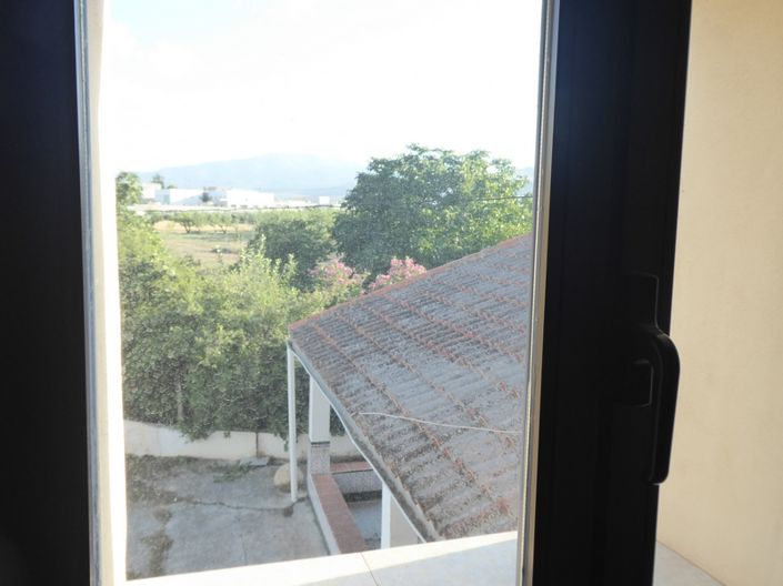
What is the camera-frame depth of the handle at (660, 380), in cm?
59.0
